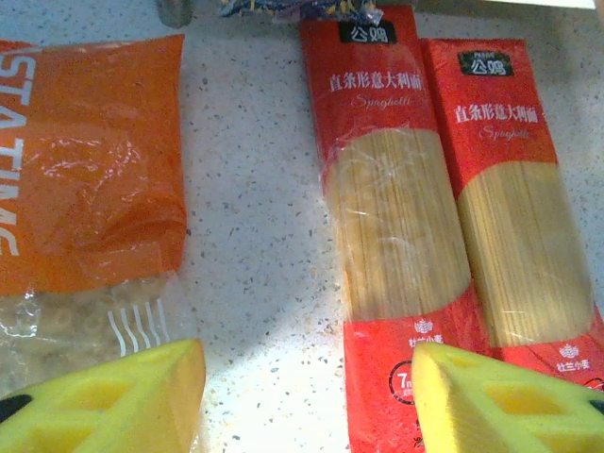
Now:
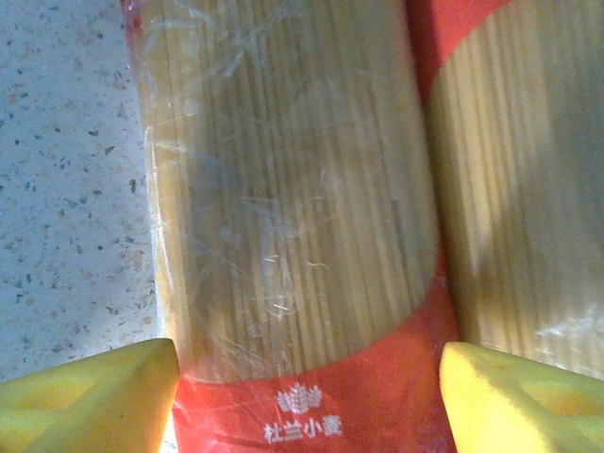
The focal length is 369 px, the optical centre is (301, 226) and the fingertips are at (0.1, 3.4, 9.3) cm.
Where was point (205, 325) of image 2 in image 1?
[379, 291]
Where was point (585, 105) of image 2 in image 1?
[522, 208]
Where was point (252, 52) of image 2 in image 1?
[393, 176]
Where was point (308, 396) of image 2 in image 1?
[427, 325]
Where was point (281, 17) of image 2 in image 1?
[405, 164]
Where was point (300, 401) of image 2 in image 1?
[424, 327]
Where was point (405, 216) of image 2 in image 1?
[457, 249]
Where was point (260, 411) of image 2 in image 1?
[406, 332]
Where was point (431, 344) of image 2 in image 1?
[472, 305]
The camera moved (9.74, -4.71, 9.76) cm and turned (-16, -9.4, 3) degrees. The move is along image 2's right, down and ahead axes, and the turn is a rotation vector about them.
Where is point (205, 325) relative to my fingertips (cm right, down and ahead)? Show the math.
Match in image 1: (379, 291)
Lens distortion: small
With the camera's turn undone = (379, 291) rotated by (16, 9.4, -3) degrees = (445, 182)
Parallax in x = 445 - 205 = 240 px
Pixels from centre = 445 - 301 = 144 px
Depth = (focal length * move right - pixels from centre * move ahead) / parallax = (369 * 9.74 - 144 * 9.76) / 240 = (3594.06 - 1405.44) / 240 = 2188.62 / 240 = 9.1 cm
Right of the camera = (x - centre x) * depth / focal length = (205 - 301) * 9.1 / 369 = -2.4 cm
Down from the camera = (y - centre y) * depth / focal length = (325 - 226) * 9.1 / 369 = 2.4 cm
From the fingertips = (right, down, depth) - fingertips = (-2.4, 2.4, 9.1) - (0.1, 3.4, 9.3) = (-2.5, -1.0, -0.2) cm
Between the fingers? maybe
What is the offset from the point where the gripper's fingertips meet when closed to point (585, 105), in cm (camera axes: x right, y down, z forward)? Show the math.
Match in image 1: (522, 208)
Lens distortion: small
With the camera's turn undone = (522, 208) rotated by (16, 9.4, -3) degrees = (629, 74)
Parallax in x = 629 - 585 = 44 px
Pixels from centre = 629 - 301 = 328 px
Depth = (focal length * move right - pixels from centre * move ahead) / parallax = (369 * 9.74 - 328 * 9.76) / 44 = (3594.06 - 3201.28) / 44 = 392.78 / 44 = 8.9 cm
Right of the camera = (x - centre x) * depth / focal length = (585 - 301) * 8.9 / 369 = 6.8 cm
Down from the camera = (y - centre y) * depth / focal length = (105 - 226) * 8.9 / 369 = -2.9 cm
From the fingertips = (right, down, depth) - fingertips = (6.8, -2.9, 8.9) - (0.1, 3.4, 9.3) = (6.7, -6.3, -0.4) cm
Between the fingers? no
